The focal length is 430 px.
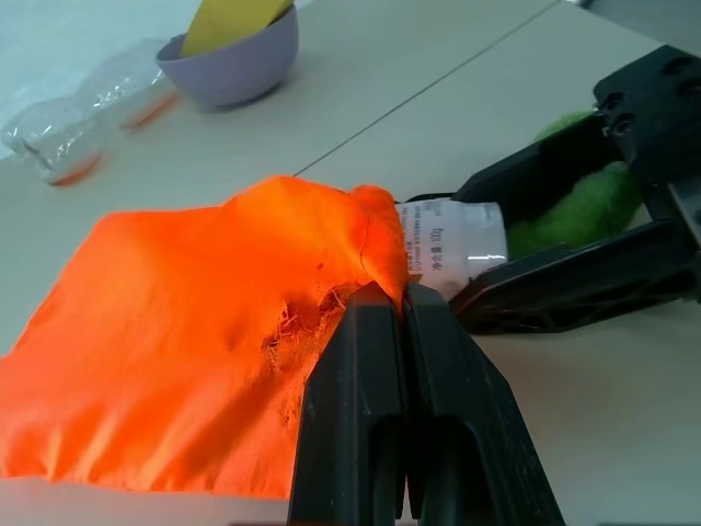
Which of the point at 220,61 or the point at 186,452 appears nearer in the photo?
the point at 186,452

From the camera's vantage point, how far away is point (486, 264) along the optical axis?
135 millimetres

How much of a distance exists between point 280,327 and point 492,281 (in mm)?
63

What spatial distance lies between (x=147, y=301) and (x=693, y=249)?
160 millimetres

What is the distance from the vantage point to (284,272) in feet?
0.410

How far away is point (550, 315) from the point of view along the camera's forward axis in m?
0.133

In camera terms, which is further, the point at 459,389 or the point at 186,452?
the point at 186,452

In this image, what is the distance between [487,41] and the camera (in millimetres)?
364

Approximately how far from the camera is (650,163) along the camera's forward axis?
0.379 feet

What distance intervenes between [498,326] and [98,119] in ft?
1.444

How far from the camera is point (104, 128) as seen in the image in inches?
17.04

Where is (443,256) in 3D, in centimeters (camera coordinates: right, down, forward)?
(2.9, -0.2, 13.5)

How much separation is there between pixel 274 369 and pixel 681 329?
0.127 metres

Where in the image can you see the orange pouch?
(196, 340)

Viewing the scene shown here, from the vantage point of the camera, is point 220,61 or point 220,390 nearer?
point 220,390

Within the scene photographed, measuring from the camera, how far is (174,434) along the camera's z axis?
11.8 centimetres

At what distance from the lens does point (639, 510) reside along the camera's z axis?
0.106 meters

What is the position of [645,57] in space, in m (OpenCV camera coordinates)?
(0.093, -0.065, 0.134)
